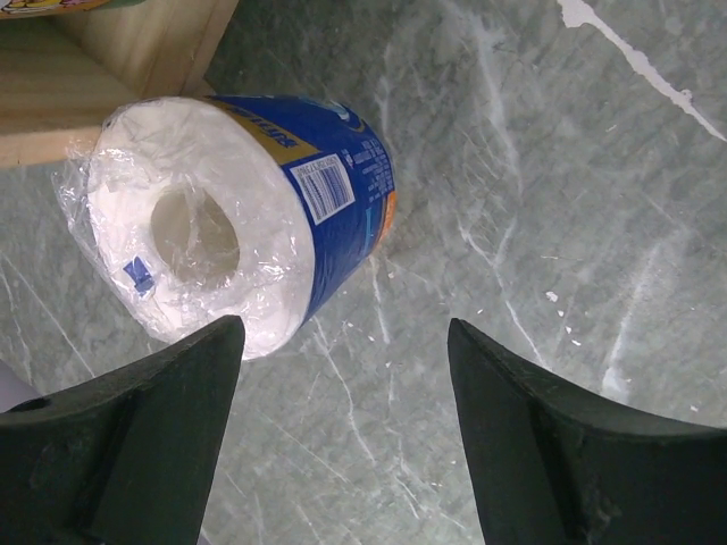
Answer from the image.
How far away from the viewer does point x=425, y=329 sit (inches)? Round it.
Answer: 11 inches
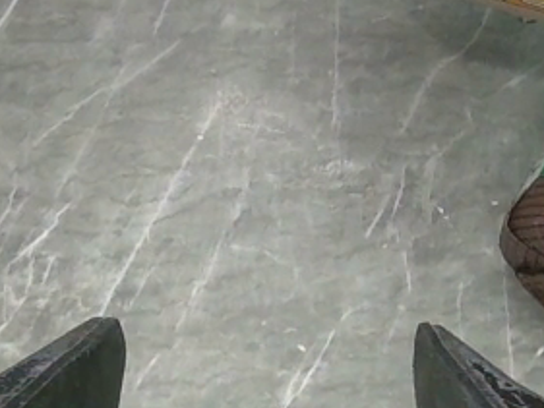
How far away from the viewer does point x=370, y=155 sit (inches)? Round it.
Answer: 15 inches
